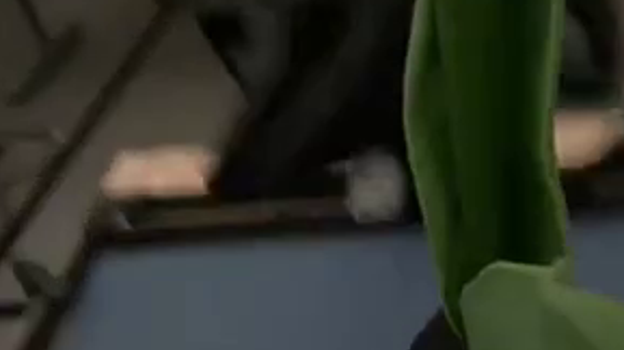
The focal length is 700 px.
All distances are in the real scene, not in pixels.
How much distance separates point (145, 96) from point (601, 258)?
2.647 metres

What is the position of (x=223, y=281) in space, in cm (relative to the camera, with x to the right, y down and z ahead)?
(-8.7, 10.9, 72.8)

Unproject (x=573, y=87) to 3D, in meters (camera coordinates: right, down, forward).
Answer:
(0.081, -0.027, 0.210)

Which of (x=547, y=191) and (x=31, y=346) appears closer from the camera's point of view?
(x=547, y=191)

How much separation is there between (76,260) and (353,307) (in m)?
0.310

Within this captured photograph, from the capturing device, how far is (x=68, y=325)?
722 millimetres

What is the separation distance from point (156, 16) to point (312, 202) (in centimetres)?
322.1

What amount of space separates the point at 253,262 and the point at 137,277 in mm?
122

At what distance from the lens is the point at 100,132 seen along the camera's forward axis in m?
2.883

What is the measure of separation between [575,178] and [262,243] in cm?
33.8

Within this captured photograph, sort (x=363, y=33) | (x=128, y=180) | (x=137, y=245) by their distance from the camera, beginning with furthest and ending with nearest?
(x=128, y=180)
(x=137, y=245)
(x=363, y=33)

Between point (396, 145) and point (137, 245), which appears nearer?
point (396, 145)

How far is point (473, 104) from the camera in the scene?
0.313ft

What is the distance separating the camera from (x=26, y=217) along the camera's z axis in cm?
249.3

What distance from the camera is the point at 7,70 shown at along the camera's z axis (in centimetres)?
350.9

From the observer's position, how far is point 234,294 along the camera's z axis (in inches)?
27.79

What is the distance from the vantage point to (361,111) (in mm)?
228

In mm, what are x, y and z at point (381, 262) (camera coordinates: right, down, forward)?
(71, 88, 700)

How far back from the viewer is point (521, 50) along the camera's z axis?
93mm

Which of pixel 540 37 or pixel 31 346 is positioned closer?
pixel 540 37

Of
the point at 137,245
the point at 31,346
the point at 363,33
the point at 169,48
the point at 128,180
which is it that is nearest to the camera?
the point at 363,33

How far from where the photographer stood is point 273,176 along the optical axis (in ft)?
0.728

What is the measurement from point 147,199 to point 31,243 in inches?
66.05
